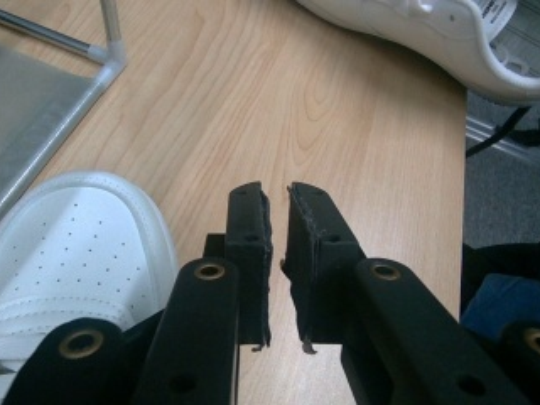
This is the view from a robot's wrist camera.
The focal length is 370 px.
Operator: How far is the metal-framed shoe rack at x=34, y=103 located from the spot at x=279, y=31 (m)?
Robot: 0.21 m
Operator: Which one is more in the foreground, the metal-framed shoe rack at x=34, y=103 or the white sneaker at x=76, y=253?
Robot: the white sneaker
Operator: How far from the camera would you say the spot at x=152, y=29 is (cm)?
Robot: 30 cm
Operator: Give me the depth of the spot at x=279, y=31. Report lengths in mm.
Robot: 333 mm
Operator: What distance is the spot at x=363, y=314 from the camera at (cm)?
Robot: 7 cm
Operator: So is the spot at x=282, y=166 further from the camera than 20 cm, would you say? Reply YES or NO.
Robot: YES
